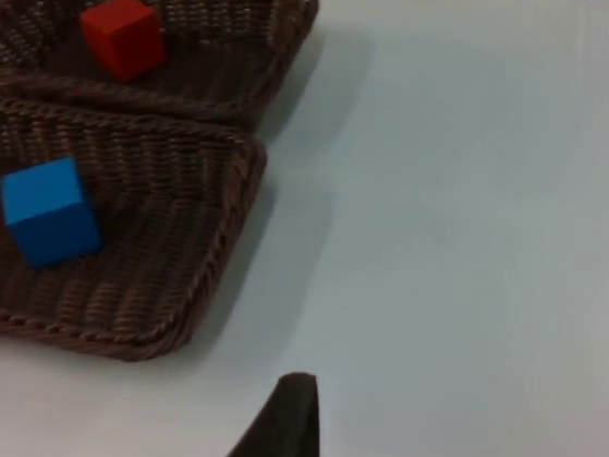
Does the blue cube at (x=49, y=215) appear somewhere other than right of the photo's centre?

Yes.

Counting pixel rows from the top of the image, which of the red cube at (x=122, y=33) or the blue cube at (x=49, y=215) has the higher row index?

The blue cube.

Reading the picture downward from its upper edge, which comes last, the blue cube at (x=49, y=215) or the red cube at (x=122, y=33)?

The blue cube.

